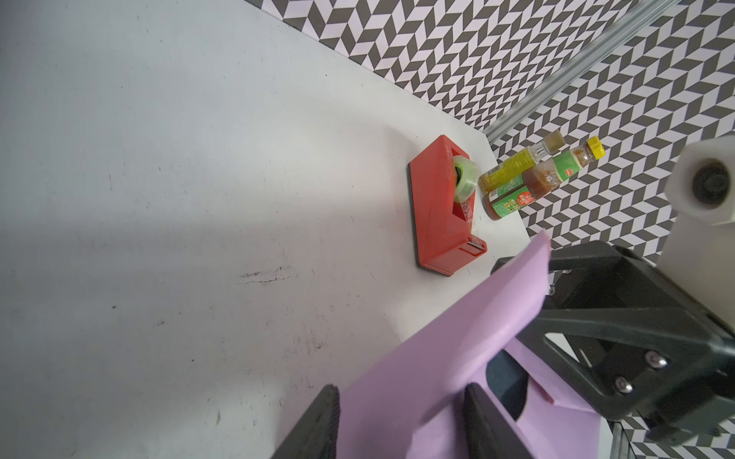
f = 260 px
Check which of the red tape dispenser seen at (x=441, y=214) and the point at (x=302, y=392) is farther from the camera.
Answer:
red tape dispenser seen at (x=441, y=214)
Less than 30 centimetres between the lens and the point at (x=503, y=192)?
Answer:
no
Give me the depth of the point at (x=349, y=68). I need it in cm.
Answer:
40.1
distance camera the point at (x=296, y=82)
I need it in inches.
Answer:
11.9
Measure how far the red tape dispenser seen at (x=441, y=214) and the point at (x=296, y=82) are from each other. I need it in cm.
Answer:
22.5
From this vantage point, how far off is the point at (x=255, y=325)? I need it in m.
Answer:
0.177
